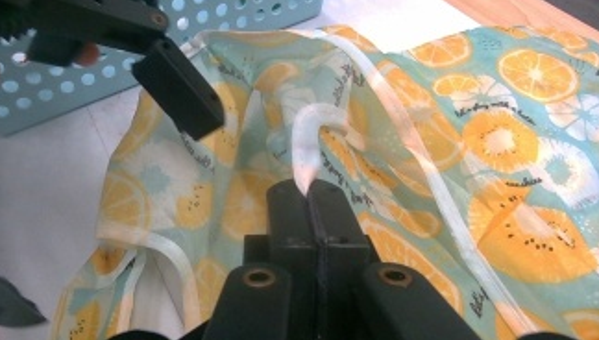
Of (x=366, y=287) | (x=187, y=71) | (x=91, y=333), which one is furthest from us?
(x=91, y=333)

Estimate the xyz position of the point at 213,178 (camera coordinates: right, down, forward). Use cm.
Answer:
(-4.2, 0.4, 19.3)

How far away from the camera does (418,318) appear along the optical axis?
0.063 m

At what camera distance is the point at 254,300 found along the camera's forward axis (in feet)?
0.213

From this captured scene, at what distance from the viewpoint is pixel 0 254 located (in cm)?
21.5

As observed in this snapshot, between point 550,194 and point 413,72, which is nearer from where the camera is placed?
point 550,194

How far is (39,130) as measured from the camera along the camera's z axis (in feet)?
0.889

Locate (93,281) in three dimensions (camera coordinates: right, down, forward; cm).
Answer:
(-10.7, 5.8, 19.6)

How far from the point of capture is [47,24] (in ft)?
0.397

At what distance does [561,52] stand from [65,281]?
0.356m

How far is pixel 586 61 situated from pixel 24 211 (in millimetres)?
386

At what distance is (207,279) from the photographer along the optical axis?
0.184 metres

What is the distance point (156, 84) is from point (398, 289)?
12.5 cm

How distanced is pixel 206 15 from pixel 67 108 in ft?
0.393

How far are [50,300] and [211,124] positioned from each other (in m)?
0.136

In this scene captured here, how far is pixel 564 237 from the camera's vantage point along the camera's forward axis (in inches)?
8.51

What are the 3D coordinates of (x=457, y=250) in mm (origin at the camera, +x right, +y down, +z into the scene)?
(78, 40, 205)

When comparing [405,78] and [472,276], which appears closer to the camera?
[472,276]

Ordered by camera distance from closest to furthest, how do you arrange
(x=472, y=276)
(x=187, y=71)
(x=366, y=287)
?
(x=366, y=287) → (x=187, y=71) → (x=472, y=276)

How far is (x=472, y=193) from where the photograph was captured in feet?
0.754

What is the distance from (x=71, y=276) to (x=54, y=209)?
4.9cm

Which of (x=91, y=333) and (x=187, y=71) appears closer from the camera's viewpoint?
(x=187, y=71)

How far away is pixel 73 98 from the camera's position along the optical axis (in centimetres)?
27.5
